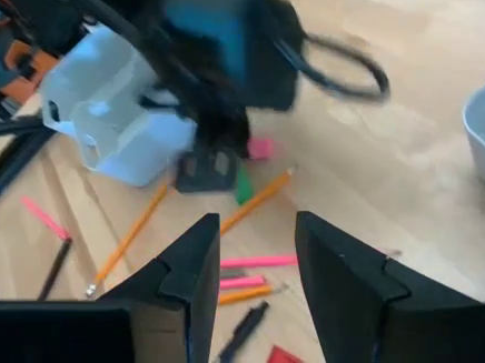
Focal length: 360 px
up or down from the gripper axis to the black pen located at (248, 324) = down
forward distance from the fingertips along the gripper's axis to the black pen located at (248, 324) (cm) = 15.7
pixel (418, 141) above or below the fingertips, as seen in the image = above
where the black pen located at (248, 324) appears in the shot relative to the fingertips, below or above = below
